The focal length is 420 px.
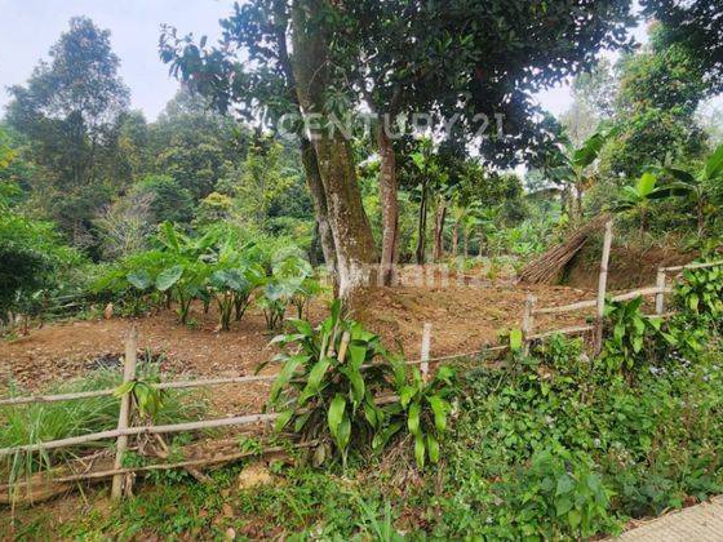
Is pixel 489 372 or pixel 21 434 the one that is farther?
pixel 489 372

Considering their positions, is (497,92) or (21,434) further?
(497,92)

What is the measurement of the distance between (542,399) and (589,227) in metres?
5.03

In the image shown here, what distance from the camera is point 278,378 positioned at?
106 inches

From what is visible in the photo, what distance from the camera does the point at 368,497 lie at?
248cm

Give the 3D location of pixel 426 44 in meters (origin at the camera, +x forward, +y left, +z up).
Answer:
(3.32, -0.53, 1.80)

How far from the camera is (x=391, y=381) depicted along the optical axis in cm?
290

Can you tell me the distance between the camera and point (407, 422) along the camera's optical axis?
2.70 metres

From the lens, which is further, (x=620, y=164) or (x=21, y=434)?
(x=620, y=164)

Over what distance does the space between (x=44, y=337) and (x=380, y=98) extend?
4953mm

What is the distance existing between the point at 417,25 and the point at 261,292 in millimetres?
3533

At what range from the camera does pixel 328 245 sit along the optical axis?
16.0ft

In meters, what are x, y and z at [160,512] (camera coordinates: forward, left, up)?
(2.51, 1.14, -1.39)

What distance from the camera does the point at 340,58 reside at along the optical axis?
3.79m

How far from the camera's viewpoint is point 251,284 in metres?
5.23

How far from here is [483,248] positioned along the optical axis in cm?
1663

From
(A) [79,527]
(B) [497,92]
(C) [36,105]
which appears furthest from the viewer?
(C) [36,105]

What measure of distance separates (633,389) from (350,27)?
3877 mm

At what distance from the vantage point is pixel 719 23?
602 cm

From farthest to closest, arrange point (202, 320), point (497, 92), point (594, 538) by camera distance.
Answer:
1. point (202, 320)
2. point (497, 92)
3. point (594, 538)

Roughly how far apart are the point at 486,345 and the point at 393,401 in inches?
39.8

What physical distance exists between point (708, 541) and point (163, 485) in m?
2.95

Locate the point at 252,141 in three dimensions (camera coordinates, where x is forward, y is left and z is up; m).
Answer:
(5.75, 1.44, 1.73)
